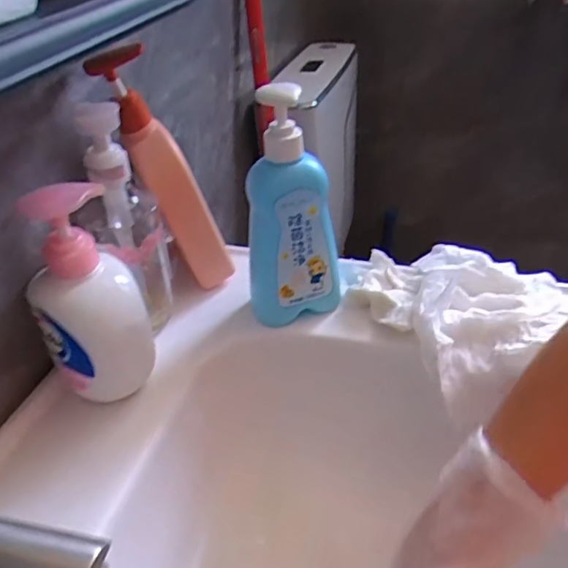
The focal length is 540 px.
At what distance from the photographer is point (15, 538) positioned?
0.805 feet

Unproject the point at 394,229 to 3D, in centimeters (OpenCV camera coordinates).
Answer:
(32.5, -15.9, 159.8)

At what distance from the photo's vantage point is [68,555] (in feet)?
0.785

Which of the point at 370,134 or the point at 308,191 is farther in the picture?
the point at 370,134

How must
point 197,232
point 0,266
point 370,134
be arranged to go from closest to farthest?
point 0,266
point 197,232
point 370,134

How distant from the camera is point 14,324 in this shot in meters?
0.423

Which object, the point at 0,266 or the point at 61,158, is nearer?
the point at 0,266

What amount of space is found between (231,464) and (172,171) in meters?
0.261

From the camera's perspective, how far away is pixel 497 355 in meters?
0.437

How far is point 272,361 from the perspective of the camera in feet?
1.592

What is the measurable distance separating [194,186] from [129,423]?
0.213 meters

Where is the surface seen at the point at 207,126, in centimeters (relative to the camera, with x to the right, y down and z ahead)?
(-10.1, -20.8, 71.7)

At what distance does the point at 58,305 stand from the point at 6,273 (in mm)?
56

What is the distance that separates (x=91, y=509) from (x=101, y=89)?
0.355 meters

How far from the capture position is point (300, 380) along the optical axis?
18.93 inches

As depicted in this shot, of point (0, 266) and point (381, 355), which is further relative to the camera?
point (381, 355)

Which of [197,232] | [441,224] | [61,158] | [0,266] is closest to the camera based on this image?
[0,266]

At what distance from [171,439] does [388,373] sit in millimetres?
195

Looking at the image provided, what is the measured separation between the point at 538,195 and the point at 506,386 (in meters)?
1.088

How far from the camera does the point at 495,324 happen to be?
453 millimetres

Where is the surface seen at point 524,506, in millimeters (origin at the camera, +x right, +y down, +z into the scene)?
(125, 116, 285)

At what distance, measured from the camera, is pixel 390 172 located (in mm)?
1375

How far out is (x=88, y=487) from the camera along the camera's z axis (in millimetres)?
448
